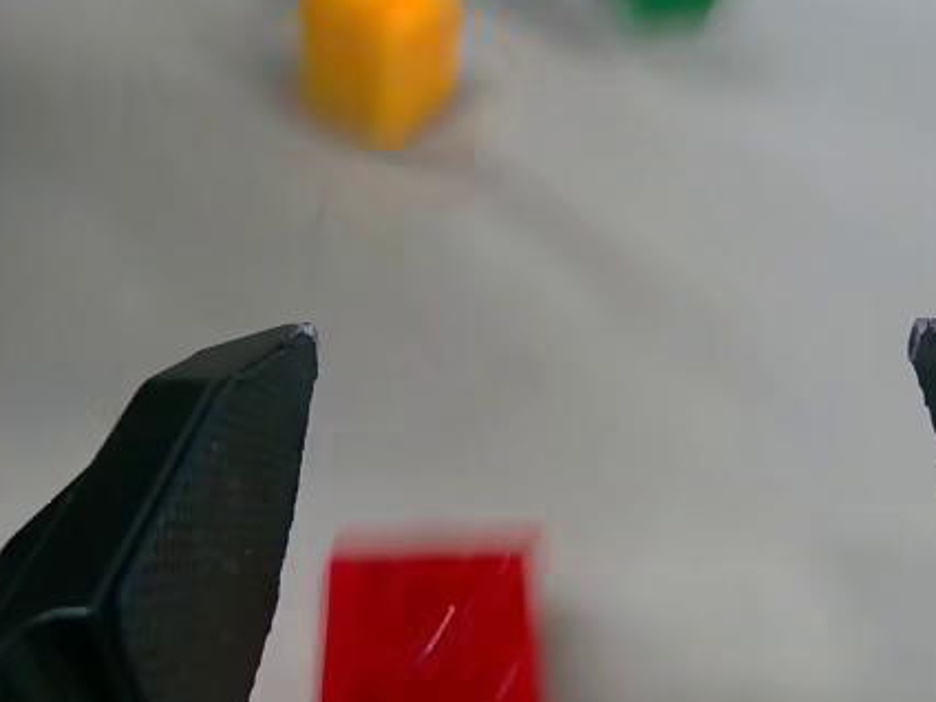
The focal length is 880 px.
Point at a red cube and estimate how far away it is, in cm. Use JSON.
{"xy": [435, 656], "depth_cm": 12.3}
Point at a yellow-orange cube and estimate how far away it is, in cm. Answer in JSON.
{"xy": [378, 34], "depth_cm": 21.3}
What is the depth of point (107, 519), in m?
0.062
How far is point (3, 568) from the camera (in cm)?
6.0
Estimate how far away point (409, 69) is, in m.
0.224
